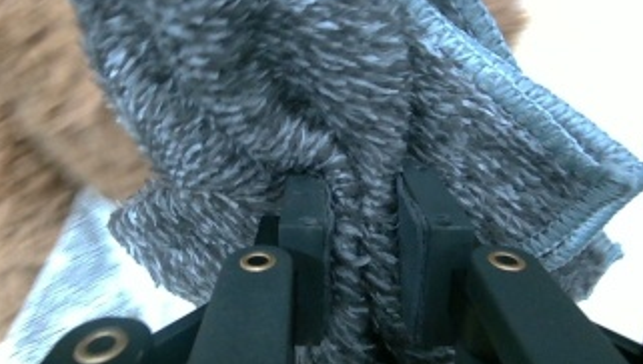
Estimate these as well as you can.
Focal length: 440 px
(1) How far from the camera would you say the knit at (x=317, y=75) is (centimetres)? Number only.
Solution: 8.3
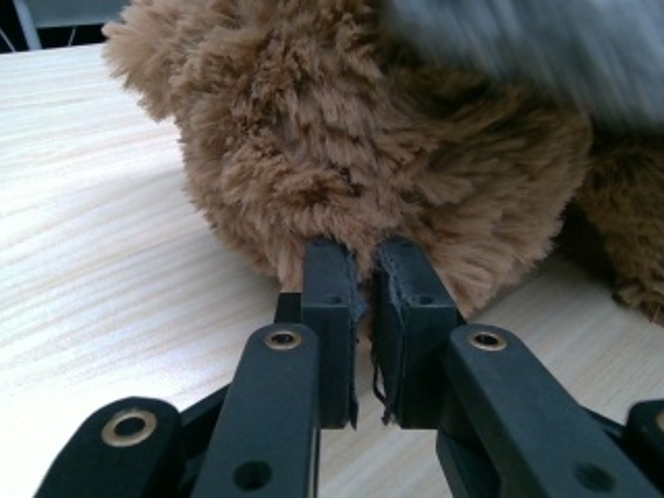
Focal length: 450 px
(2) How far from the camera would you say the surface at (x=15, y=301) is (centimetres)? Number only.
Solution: 15.7
